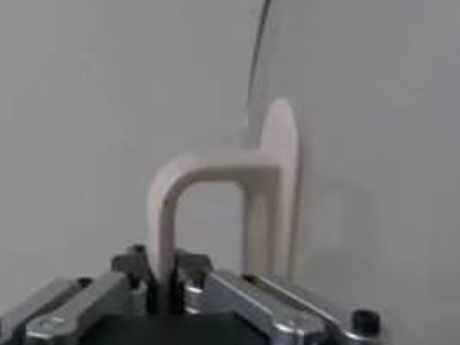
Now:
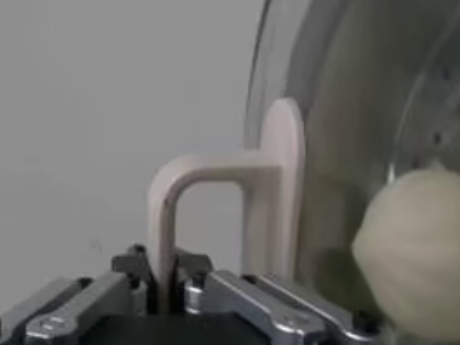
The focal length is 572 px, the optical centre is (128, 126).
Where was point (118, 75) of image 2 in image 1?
out of view
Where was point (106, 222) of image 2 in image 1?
out of view
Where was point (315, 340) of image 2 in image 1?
on the gripper
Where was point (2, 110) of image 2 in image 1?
out of view
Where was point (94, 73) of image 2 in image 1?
out of view
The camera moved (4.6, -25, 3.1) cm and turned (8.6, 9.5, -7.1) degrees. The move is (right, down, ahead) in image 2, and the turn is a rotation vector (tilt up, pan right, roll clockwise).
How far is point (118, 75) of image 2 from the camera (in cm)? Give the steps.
Match in image 1: out of view, so can't triangulate
Depth ≈ 50.2 cm
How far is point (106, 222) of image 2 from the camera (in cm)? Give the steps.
Match in image 1: out of view, so can't triangulate
Depth ≈ 51.4 cm
